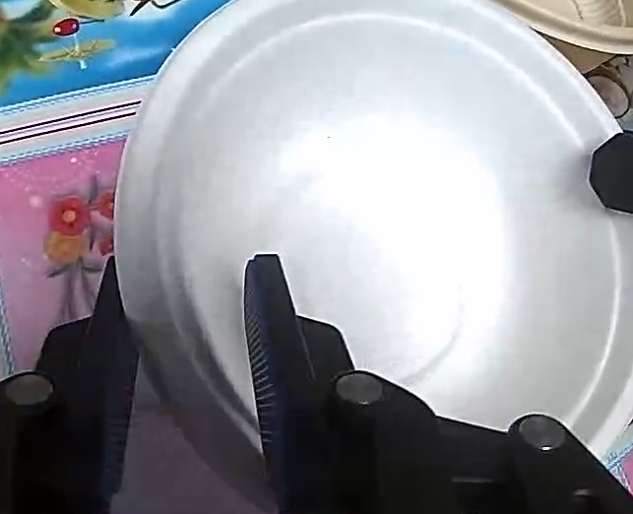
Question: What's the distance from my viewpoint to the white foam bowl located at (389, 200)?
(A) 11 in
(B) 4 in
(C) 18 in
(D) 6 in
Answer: D

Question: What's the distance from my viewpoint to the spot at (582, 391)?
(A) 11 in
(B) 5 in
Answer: B

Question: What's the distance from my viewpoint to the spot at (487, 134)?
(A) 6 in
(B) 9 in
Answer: A

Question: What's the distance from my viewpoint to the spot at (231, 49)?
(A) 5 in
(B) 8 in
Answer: A

